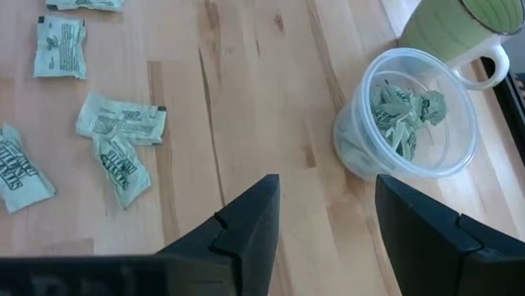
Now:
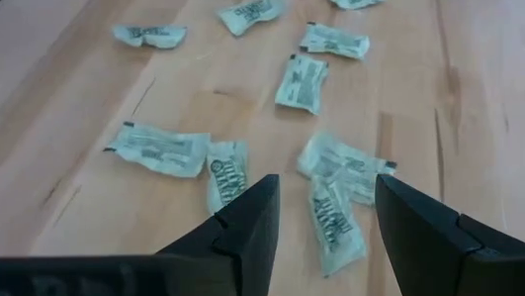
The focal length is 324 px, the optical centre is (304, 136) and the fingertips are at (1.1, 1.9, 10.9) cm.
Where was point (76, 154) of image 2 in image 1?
out of view
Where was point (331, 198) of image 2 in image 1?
[115, 150]
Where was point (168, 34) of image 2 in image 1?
out of view
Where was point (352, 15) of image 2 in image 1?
out of view
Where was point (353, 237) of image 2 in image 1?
[139, 174]
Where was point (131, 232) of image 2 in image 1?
out of view
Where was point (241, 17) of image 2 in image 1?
out of view
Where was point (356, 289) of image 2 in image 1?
[153, 209]
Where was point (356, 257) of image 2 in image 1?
[144, 188]
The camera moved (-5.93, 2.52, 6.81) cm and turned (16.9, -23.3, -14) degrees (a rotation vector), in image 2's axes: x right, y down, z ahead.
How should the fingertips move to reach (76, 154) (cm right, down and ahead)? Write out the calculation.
In image 1: out of view, so can't triangulate
Depth ≈ 19.5 cm
Right of the camera ≈ -13.9 cm
Down from the camera ≈ 1.1 cm
Offset = (right, down, depth) − fingertips = (-13.9, 1.1, 19.5) − (1.1, 1.9, 10.9) = (-15.0, -0.8, 8.6) cm
Between the fingers? no
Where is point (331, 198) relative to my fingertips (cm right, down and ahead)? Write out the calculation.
In image 1: (115, 150)
Lens distortion: small
Corrected for the turn = (115, 150) rotated by (-16.9, 23.3, 14) degrees = (251, 214)
Parallax in x = 251 − 331 = -80 px
Pixels from centre = 251 − 304 = -53 px
Depth = (focal length × move right − pixels from centre × move ahead) / parallax = (324 × (-5.93) − (-53) × 6.81) / (-80) = (-1921.32 − (-360.93)) / (-80) = -1560.39 / (-80) = 19.5 cm
Right of the camera = (x − centre x) × depth / focal length = (331 − 304) × 19.5 / 324 = 1.6 cm
Down from the camera = (y − centre y) × depth / focal length = (198 − 136) × 19.5 / 324 = 3.7 cm
Offset = (right, down, depth) − fingertips = (1.6, 3.7, 19.5) − (1.1, 1.9, 10.9) = (0.5, 1.8, 8.6) cm
Between the fingers? no
